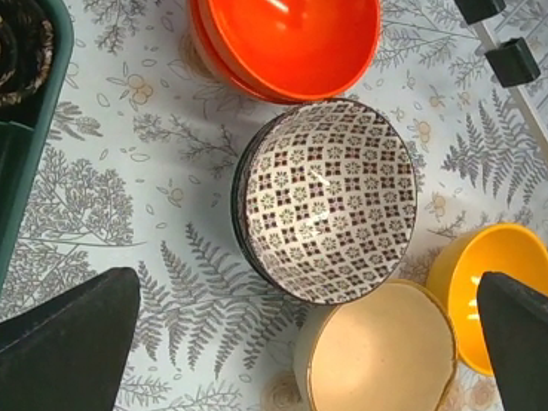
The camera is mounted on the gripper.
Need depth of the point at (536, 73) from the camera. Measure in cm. 38.4
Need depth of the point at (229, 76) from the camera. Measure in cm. 31.7
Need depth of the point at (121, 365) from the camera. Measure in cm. 14.2
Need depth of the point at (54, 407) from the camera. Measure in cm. 10.5
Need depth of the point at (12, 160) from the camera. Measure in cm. 30.7
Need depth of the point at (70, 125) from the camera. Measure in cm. 33.9
